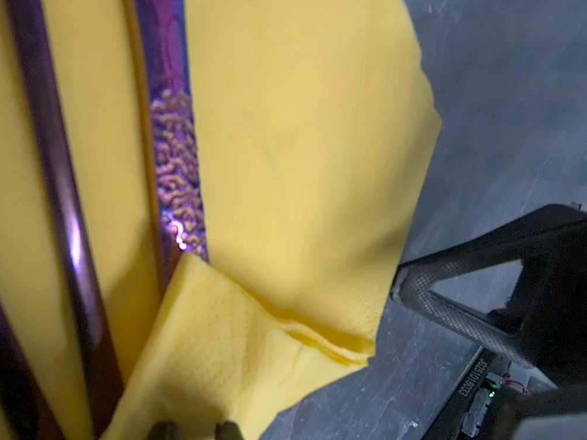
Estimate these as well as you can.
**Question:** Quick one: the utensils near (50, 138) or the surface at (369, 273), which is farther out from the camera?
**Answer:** surface at (369, 273)

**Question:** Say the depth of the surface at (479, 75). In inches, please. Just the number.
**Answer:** 7.8

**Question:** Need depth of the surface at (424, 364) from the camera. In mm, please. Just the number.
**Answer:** 256

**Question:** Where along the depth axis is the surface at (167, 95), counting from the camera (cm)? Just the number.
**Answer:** 6.8

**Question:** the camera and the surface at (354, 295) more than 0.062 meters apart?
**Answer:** Yep

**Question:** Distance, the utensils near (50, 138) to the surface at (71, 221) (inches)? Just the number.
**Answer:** 0.5

